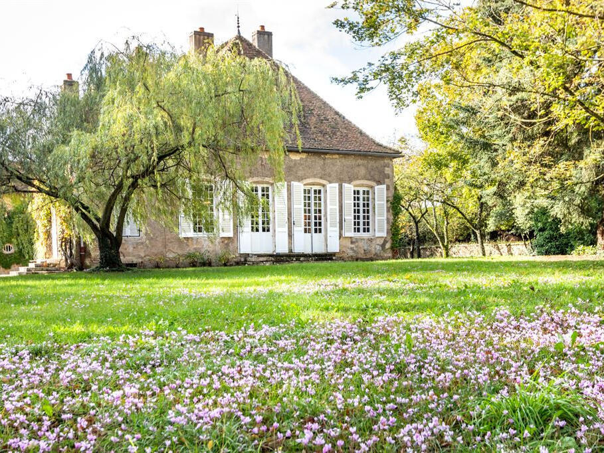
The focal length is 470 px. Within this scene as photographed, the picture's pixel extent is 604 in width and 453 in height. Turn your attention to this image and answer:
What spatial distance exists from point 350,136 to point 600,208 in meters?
9.76

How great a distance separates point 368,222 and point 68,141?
11978 millimetres

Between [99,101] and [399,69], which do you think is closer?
[399,69]

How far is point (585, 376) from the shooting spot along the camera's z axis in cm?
286

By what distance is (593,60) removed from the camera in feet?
23.8

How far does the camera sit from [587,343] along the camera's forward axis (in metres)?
3.61

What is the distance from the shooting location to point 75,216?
12367mm

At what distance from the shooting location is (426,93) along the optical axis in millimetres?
9391

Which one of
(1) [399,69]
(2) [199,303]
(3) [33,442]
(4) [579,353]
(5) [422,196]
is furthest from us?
(5) [422,196]

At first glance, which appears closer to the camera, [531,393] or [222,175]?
[531,393]

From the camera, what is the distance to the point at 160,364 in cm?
356

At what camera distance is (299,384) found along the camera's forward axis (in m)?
2.90

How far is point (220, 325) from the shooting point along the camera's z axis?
477cm

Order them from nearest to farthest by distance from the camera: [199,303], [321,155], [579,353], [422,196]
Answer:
[579,353], [199,303], [321,155], [422,196]

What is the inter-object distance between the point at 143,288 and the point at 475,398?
7.28 m

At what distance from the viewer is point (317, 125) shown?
19859mm

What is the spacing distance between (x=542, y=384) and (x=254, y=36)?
21.4 meters

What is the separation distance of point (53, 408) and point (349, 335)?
2.43 meters

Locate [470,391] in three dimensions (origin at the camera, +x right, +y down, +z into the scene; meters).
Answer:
(1.02, 1.00, 2.83)

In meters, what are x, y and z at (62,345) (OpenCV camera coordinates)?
(-2.14, 1.06, 4.17)

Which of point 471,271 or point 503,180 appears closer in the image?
point 471,271

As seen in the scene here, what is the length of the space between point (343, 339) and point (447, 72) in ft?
24.5

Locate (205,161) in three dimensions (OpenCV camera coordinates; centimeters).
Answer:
(-251, -169, 1220)
